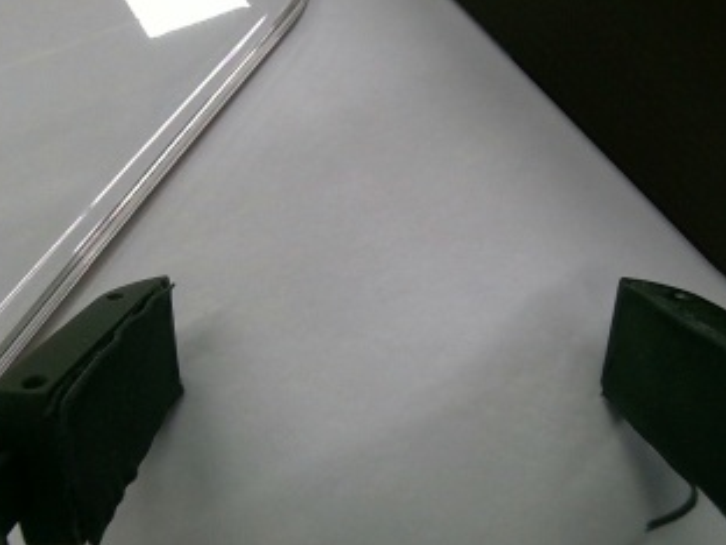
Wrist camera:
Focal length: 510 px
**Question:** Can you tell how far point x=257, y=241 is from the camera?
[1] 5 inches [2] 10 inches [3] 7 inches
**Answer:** [1]

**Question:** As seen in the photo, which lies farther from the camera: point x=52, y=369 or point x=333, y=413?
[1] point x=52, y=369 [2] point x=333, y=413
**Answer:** [2]

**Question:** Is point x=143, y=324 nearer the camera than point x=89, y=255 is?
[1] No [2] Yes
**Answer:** [2]

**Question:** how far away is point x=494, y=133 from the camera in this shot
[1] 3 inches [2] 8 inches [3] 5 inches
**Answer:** [3]

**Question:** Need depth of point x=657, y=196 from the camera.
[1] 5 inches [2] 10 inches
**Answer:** [1]

